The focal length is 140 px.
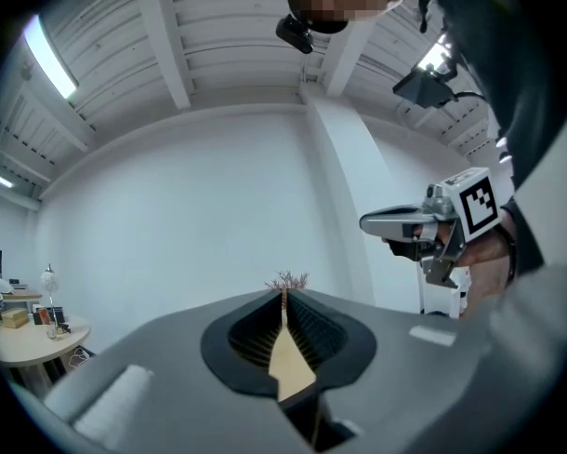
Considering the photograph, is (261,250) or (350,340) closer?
(350,340)

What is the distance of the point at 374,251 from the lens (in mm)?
848

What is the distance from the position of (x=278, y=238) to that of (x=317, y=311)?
984 mm

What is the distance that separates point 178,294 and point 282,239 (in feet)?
3.00

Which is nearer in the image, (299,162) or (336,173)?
(336,173)

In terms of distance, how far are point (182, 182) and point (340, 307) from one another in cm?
141.7

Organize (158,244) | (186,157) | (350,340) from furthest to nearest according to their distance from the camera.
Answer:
1. (186,157)
2. (158,244)
3. (350,340)

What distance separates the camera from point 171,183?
1.04 m

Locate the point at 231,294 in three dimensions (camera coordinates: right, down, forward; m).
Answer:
(-0.369, 0.485, 0.922)

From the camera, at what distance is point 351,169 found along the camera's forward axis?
3.233 feet

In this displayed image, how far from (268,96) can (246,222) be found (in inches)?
60.56

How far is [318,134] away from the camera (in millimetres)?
1199

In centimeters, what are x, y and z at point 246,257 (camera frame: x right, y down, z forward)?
(-26.8, 22.2, 99.8)

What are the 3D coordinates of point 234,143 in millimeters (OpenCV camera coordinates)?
(-470, -798, 1189)

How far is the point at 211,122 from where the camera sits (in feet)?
4.00

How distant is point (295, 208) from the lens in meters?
1.12

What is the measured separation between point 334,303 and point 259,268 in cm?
96.5

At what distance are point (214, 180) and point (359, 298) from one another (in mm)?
1524

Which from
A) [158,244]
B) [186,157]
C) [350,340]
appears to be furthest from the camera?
[186,157]

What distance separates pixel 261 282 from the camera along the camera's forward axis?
3.176 ft

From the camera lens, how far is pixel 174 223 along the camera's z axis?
98.0 centimetres

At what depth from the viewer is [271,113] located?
52.45 inches
